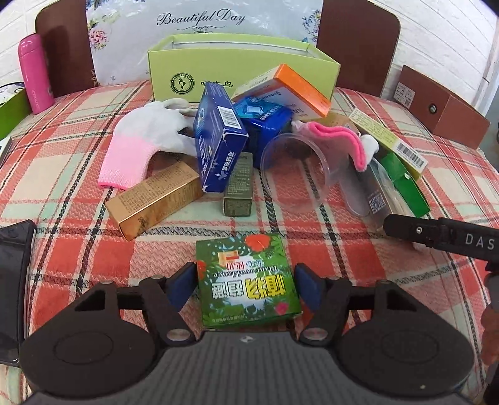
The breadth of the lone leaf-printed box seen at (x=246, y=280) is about 56 millimetres.
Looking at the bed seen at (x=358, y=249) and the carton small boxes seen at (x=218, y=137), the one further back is the bed.
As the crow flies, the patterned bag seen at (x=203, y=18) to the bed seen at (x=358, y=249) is 467 millimetres.
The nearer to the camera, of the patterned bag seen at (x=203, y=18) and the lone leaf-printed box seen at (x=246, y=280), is the lone leaf-printed box.
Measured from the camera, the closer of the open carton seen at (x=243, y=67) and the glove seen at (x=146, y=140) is the glove.
